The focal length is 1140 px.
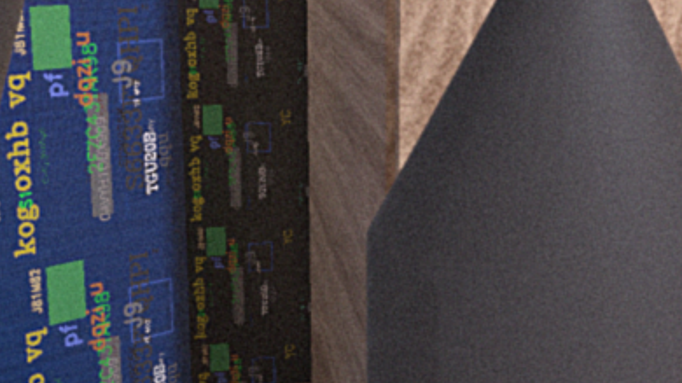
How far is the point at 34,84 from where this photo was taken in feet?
1.497

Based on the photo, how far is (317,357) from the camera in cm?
66.7

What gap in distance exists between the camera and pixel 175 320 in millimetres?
517

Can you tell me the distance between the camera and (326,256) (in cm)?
59.9

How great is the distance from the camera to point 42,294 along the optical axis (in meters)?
0.477

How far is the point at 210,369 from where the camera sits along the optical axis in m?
0.723

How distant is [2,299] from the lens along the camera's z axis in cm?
46.7

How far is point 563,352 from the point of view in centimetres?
21.2

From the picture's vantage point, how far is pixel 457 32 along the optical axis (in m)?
0.378
